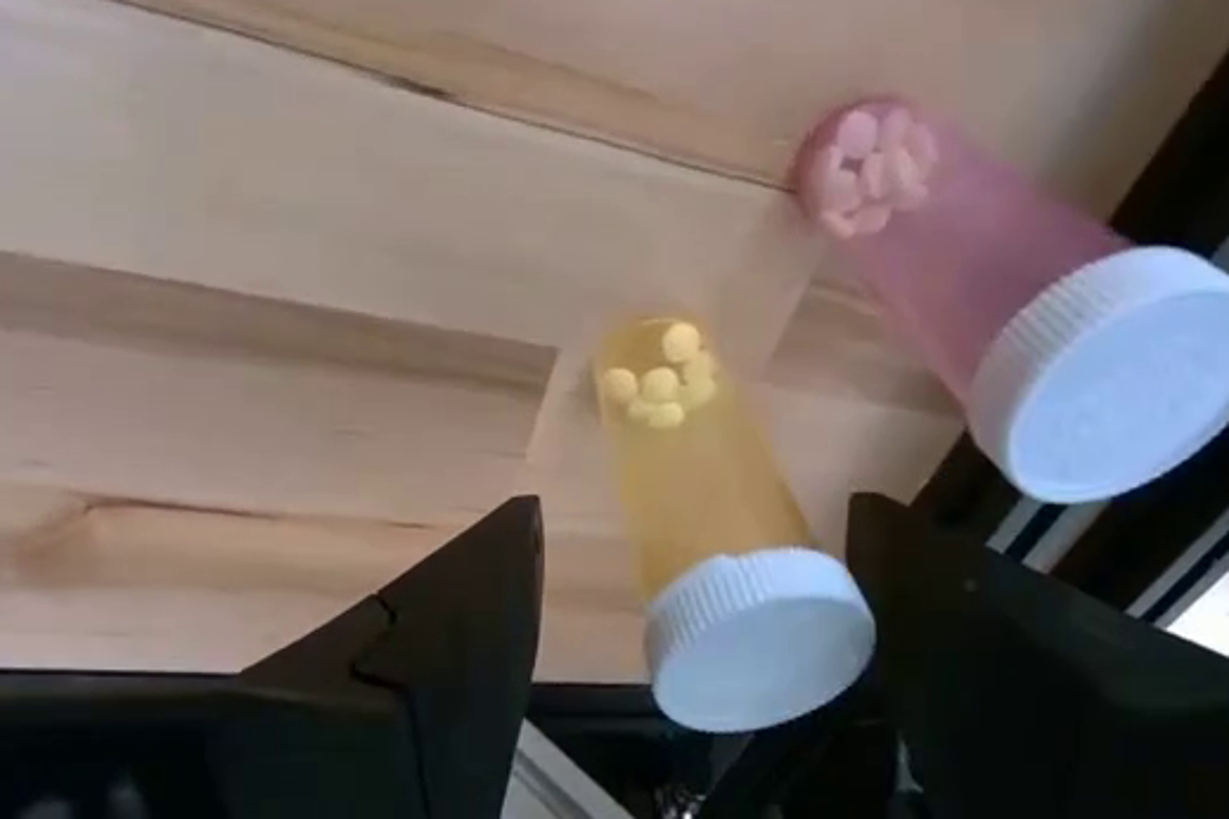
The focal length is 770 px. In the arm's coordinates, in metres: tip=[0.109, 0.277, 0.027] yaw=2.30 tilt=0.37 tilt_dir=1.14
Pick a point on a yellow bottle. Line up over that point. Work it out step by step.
Yellow bottle: pixel (704, 500)
Where the gripper would land: (711, 523)
Offset right in the picture ~ -0.003 m
Offset up in the picture ~ 0.015 m
Picture right, in the arm's axes = (cos(yaw), sin(yaw)) = (cos(2.30), sin(2.30)) = (-0.666, 0.746)
Picture up, in the arm's axes = (-sin(yaw), cos(yaw)) = (-0.746, -0.666)
Move = offset right * picture right + offset up * picture up = -0.003 * (-0.666, 0.746) + 0.015 * (-0.746, -0.666) = (-0.009, -0.012) m
Goal = tip + move = (0.109, 0.277) + (-0.009, -0.012) = (0.100, 0.265) m
Distance to move = sqrt((-0.009)**2 + (-0.012)**2) = 0.015 m
Lined up to begin with (within 0.02 m)? 0.015 < 0.02, so yes
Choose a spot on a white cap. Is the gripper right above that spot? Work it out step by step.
White cap: pixel (761, 637)
Where the gripper would land: (711, 523)
Offset right in the picture ~ -0.001 m
Offset up in the picture ~ 0.013 m (as if seen from straight overhead; perspective puts the point's pixel below the landing spot)
Picture right, in the arm's axes = (cos(yaw), sin(yaw)) = (cos(2.30), sin(2.30)) = (-0.666, 0.746)
Picture up, in the arm's axes = (-sin(yaw), cos(yaw)) = (-0.746, -0.666)
Move = offset right * picture right + offset up * picture up = -0.001 * (-0.666, 0.746) + 0.013 * (-0.746, -0.666) = (-0.009, -0.009) m
Goal = tip + move = (0.109, 0.277) + (-0.009, -0.009) = (0.100, 0.268) m
Distance to move = sqrt((-0.009)**2 + (-0.009)**2) = 0.013 m
Lined up (within 0.02 m)? 0.013 < 0.02, so yes
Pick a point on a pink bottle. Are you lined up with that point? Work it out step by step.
Pink bottle: pixel (1000, 278)
Where the gripper would land: (711, 523)
Offset right in the picture ~ 0.026 m
Offset up in the picture ~ 0.043 m
Picture right, in the arm's axes = (cos(yaw), sin(yaw)) = (cos(2.30), sin(2.30)) = (-0.666, 0.746)
Picture up, in the arm's axes = (-sin(yaw), cos(yaw)) = (-0.746, -0.666)
Move = offset right * picture right + offset up * picture up = 0.026 * (-0.666, 0.746) + 0.043 * (-0.746, -0.666) = (-0.049, -0.009) m
Goal = tip + move = (0.109, 0.277) + (-0.049, -0.009) = (0.060, 0.268) m
Distance to move = sqrt((-0.049)**2 + (-0.009)**2) = 0.050 m
Lined up (within 0.02 m)? 0.050 >= 0.02, so no
